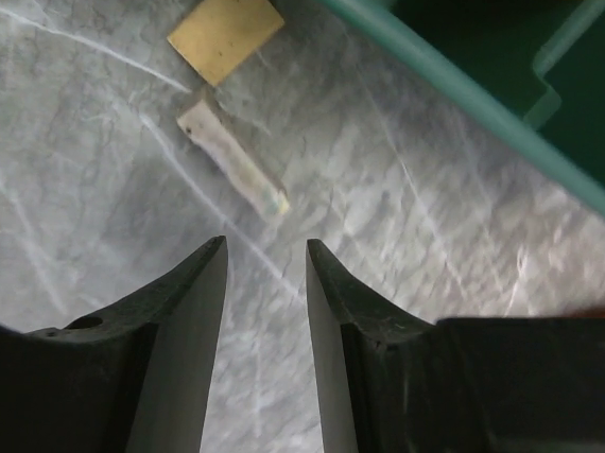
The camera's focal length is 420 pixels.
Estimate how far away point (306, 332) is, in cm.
22.9
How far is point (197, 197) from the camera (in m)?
0.18
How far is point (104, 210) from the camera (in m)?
0.17
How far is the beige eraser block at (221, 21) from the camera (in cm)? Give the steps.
Physical size ≈ 2.1 cm
Edge pixels: (202, 2), (251, 53)
Apparent size = √((251 − 202)² + (53 − 2)²) = 71 px
Depth = focal length × physical size ÷ apparent size = 420 × 2.1 ÷ 71 = 12.4 cm
